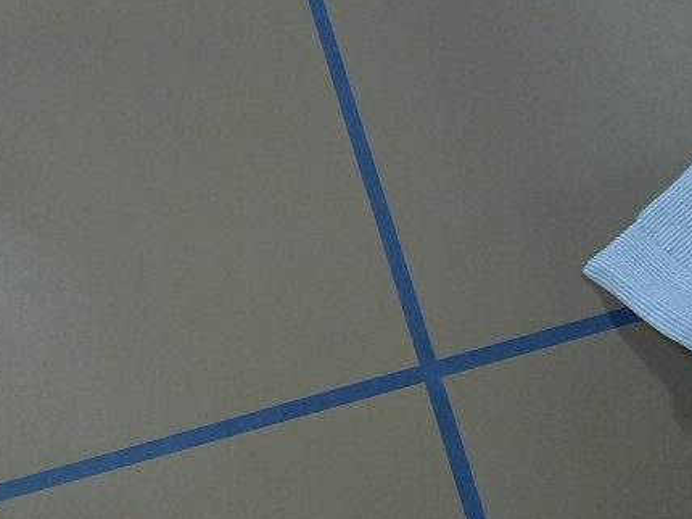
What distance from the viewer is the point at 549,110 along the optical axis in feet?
1.579

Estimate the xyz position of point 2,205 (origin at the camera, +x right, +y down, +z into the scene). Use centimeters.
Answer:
(-22.1, -3.5, 47.8)

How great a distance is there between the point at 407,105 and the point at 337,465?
0.230 metres

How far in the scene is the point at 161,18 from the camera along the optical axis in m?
0.521

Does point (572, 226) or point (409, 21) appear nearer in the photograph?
point (572, 226)

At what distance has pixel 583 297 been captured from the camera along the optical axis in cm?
43.8

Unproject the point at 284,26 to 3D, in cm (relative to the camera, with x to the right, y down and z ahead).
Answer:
(-4.2, -15.7, 51.3)

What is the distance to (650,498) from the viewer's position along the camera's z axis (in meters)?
0.398

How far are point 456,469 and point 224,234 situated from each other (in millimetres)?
197

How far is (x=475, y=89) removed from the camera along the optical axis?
1.604 feet

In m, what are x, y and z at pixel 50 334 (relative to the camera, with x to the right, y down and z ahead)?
(-0.179, 0.045, 0.447)

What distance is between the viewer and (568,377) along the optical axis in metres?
0.423

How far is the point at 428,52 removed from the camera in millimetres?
500

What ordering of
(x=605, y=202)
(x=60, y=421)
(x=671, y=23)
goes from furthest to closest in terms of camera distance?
(x=671, y=23) > (x=605, y=202) > (x=60, y=421)

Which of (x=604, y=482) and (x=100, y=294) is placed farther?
(x=100, y=294)

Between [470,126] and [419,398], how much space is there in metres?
0.176

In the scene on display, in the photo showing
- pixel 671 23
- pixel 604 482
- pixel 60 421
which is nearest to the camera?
pixel 604 482

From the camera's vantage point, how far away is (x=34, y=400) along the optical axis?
0.433 meters

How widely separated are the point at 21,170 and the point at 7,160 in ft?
0.043

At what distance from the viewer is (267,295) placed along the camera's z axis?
1.470 ft

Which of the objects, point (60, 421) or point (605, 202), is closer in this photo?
point (60, 421)

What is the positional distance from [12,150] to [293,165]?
0.188 m

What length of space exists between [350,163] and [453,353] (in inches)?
5.37
